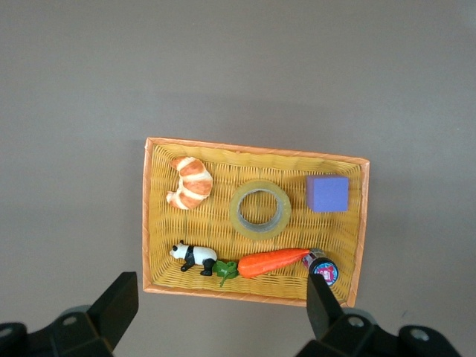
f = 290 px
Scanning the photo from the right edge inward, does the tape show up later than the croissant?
no
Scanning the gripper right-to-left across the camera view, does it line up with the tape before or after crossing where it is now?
before
